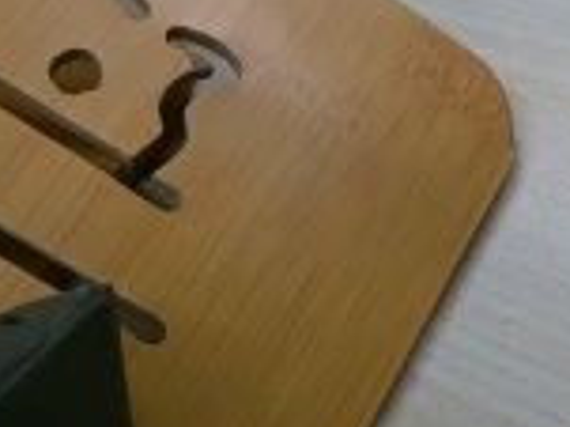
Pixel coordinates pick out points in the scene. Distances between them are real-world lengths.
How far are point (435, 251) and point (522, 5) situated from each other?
0.057 m

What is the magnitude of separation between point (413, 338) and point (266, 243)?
2.5cm

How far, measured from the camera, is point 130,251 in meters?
0.095

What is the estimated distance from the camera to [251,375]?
0.093 m

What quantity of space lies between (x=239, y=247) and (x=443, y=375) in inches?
1.36

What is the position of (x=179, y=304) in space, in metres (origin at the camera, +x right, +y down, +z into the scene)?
(-0.011, 0.010, 0.095)

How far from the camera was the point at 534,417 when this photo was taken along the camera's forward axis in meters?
0.103

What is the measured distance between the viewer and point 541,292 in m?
0.111

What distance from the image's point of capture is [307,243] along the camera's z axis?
9.8 centimetres

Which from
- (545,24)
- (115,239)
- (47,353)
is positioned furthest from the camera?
(545,24)

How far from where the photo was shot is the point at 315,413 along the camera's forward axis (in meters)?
0.094

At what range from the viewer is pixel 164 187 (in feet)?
0.325

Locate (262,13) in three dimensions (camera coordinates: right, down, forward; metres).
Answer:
(-0.002, -0.025, 0.105)

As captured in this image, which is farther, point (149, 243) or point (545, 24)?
point (545, 24)

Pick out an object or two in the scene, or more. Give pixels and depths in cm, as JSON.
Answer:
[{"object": "board", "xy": [35, 168], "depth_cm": 9.7}]

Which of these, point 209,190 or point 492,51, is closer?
point 209,190

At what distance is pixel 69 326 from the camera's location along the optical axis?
0.076m

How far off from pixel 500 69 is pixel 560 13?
0.015 metres
